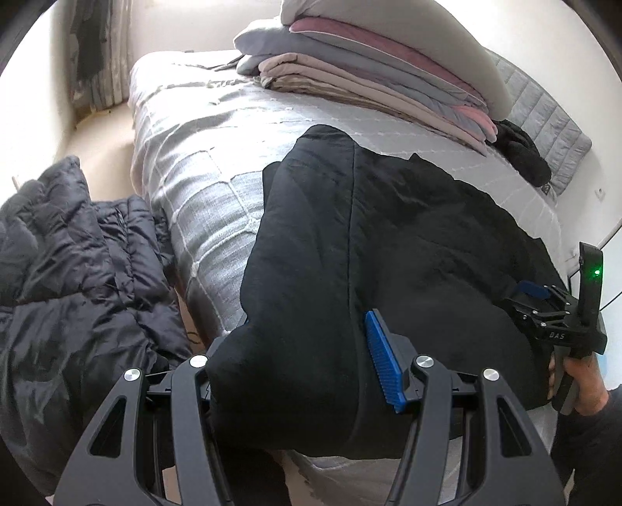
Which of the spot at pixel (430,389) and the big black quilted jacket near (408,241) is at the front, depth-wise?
the spot at pixel (430,389)
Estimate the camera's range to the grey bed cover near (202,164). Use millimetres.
247 mm
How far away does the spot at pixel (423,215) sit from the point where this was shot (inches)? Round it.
10 in
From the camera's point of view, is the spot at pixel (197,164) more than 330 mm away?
no
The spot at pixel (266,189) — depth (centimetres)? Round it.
23 cm
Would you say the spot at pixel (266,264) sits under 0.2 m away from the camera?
yes
